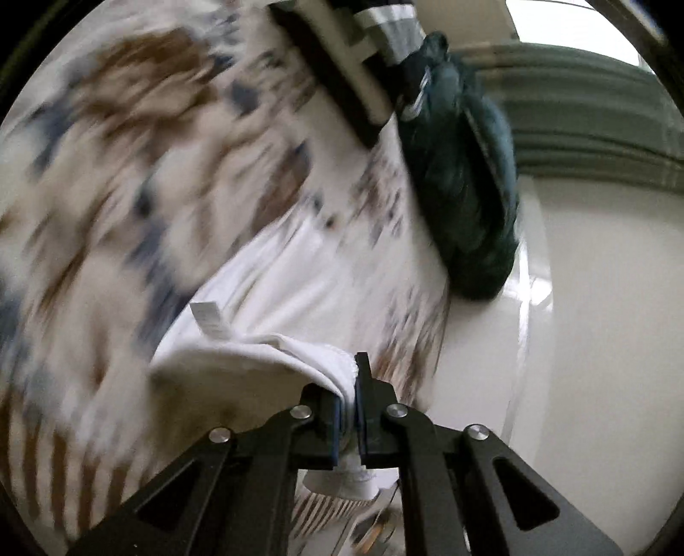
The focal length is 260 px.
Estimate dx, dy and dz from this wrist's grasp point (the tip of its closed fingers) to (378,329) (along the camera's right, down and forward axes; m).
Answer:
(0.065, 0.035, 0.329)

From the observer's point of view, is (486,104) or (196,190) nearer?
(196,190)

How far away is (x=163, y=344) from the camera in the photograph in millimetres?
154

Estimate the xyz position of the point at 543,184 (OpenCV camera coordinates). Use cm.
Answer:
(126.6, -66.5, 118.6)

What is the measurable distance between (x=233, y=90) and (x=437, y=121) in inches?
20.82

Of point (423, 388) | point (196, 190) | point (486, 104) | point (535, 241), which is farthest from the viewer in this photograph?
point (535, 241)

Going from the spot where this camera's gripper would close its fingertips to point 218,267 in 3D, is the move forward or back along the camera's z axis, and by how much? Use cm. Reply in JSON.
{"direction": "forward", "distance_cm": 6.9}

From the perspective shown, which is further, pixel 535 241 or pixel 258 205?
pixel 535 241

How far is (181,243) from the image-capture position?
169 mm

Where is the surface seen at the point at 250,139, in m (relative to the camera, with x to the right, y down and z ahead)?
(-0.090, -0.147, 0.213)

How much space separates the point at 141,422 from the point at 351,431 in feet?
0.552

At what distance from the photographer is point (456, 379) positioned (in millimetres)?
881

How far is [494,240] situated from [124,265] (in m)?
0.836

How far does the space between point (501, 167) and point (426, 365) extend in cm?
60.6

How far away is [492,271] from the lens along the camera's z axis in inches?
32.22

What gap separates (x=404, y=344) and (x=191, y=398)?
1.596ft

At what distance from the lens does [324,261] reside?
1.051 feet

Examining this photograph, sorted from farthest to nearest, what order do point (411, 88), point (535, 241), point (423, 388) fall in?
point (535, 241), point (423, 388), point (411, 88)

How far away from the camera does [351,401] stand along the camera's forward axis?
9.2cm

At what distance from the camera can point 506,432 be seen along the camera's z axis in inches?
27.73

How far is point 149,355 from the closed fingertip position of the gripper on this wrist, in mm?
142

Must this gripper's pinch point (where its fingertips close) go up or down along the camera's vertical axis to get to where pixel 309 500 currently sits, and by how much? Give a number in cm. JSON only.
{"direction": "down", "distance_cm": 29.9}

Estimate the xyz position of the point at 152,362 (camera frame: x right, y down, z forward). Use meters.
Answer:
(-0.138, 0.053, 0.149)

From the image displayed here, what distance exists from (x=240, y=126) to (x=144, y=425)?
27.2cm

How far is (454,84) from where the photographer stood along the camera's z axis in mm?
596

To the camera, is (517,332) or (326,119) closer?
(326,119)

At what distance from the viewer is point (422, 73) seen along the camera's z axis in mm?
334
